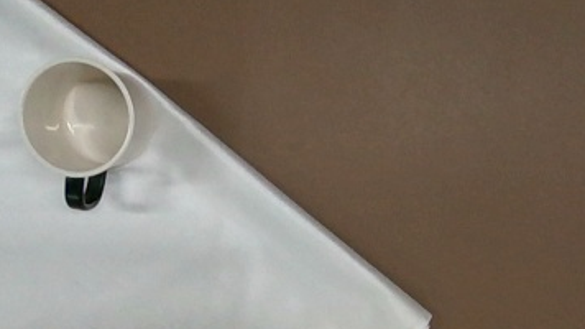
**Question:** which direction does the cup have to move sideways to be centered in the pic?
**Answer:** Right

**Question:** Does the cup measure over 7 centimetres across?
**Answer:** Yes

